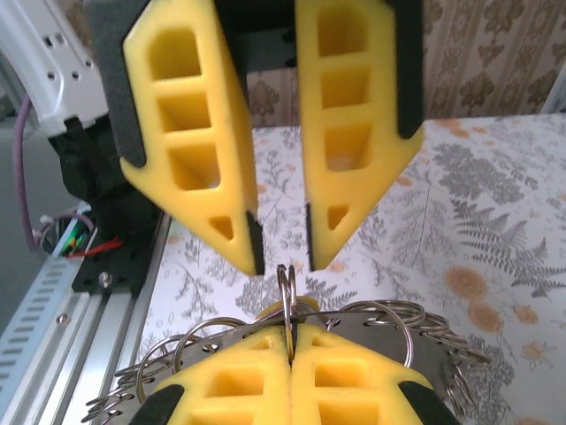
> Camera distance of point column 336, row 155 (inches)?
Depth: 3.3 inches.
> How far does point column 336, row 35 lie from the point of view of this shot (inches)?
Roughly 3.0 inches from the viewpoint.
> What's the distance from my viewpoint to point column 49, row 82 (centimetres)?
28.7 centimetres.
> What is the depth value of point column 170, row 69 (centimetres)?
That's 7.8 centimetres.
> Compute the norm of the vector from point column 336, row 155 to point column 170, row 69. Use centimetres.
Around 4.4 centimetres.
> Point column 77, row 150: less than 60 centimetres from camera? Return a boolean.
True
